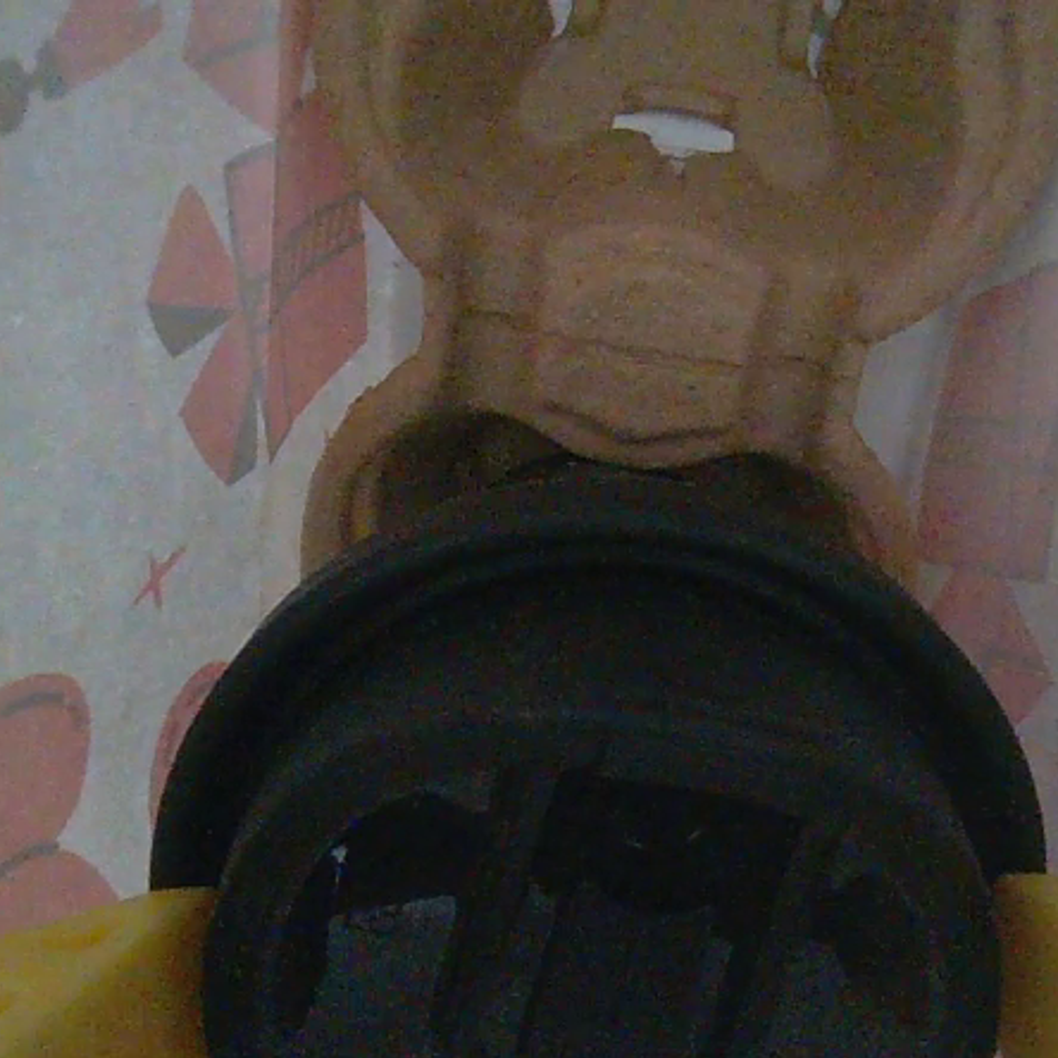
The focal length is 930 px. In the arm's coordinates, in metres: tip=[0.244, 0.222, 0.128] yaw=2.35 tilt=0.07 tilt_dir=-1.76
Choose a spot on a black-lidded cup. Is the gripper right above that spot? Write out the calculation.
Black-lidded cup: pixel (596, 787)
Going straight down, the gripper lands at: (609, 925)
Error right in the image: about 0.000 m
Error up in the image: about 0.024 m
Image right, in the arm's axes = (cos(yaw), sin(yaw)) = (cos(2.35), sin(2.35)) = (-0.703, 0.711)
Image up, in the arm's axes = (-sin(yaw), cos(yaw)) = (-0.711, -0.703)
Move = error right * image right + error up * image up = 0.000 * (-0.703, 0.711) + 0.024 * (-0.711, -0.703) = (-0.017, -0.017) m
Goal = tip + move = (0.244, 0.222) + (-0.017, -0.017) = (0.227, 0.205) m
Distance to move = sqrt((-0.017)^2 + (-0.017)^2) = 0.024 m
Lined up (within 0.02 m)? 0.024 >= 0.02, so no
